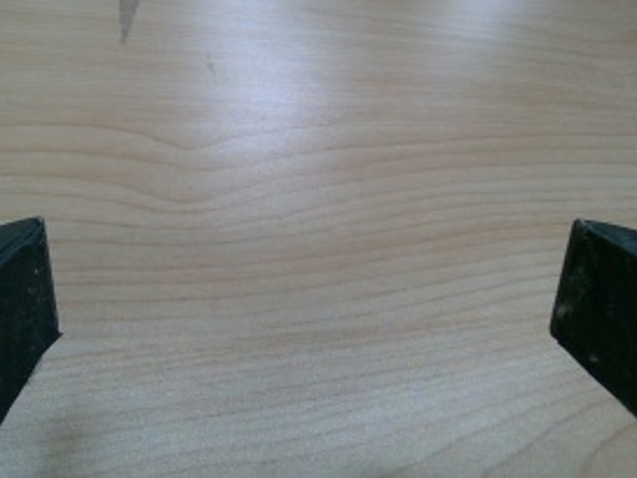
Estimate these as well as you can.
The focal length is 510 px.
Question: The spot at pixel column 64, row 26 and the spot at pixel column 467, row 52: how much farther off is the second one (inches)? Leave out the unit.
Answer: 2.7

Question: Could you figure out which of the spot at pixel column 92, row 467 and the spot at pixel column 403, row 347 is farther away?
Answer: spot at pixel column 403, row 347

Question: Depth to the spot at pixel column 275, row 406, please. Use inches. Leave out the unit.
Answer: 5.3

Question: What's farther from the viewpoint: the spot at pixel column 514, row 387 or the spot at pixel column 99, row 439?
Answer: spot at pixel column 514, row 387

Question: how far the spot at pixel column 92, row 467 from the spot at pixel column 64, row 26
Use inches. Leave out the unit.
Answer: 7.7

